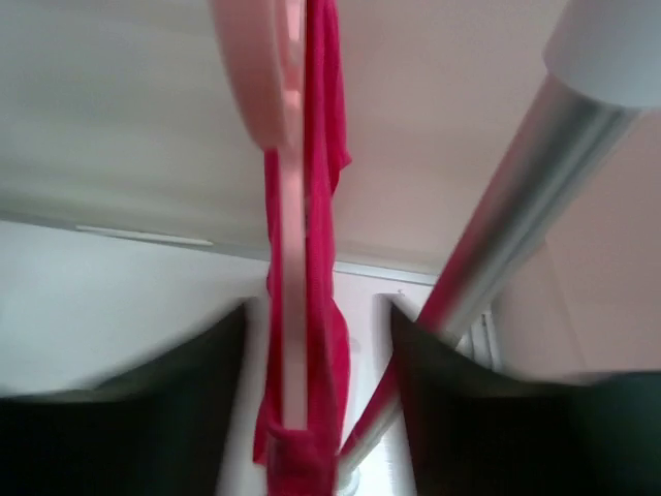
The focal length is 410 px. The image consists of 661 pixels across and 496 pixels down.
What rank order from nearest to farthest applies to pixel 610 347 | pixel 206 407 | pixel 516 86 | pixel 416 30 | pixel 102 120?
pixel 206 407
pixel 416 30
pixel 516 86
pixel 610 347
pixel 102 120

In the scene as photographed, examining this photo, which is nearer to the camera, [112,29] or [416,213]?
[112,29]

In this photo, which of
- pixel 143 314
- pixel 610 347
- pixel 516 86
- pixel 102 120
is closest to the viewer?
pixel 516 86

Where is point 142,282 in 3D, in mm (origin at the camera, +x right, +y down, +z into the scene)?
(-311, 52, 662)

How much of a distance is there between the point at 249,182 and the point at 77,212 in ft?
1.097

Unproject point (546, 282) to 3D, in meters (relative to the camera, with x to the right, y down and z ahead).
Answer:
(0.336, 0.050, 0.635)

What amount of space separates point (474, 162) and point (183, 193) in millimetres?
440

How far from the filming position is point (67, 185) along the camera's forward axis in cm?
65.1

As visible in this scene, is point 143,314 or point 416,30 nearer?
point 416,30

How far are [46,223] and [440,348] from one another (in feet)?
2.642

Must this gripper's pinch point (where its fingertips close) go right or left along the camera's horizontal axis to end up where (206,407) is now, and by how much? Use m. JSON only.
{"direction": "left", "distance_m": 0.021}

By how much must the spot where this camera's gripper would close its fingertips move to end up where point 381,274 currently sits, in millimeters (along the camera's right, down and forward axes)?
(95, 24, 600)

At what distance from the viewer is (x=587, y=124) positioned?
0.075m

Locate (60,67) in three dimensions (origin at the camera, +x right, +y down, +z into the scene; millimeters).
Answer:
(-326, -219, 483)

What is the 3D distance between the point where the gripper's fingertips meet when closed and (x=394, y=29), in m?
0.371

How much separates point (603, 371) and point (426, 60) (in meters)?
0.423

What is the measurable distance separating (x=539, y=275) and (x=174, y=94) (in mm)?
600

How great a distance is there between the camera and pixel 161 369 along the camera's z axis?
8.2 centimetres

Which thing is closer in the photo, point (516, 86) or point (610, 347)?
point (516, 86)

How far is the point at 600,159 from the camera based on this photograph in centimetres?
8.2

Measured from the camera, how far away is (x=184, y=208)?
67.5 centimetres

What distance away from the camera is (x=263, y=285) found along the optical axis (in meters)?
0.695

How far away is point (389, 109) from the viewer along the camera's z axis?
1.612 ft

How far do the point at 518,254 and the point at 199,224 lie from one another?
65.9 centimetres

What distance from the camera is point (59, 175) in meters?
0.634

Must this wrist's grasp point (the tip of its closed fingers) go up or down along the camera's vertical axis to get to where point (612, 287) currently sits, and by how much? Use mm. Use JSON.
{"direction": "down", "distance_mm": 26}

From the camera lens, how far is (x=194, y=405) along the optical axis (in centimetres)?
7.7
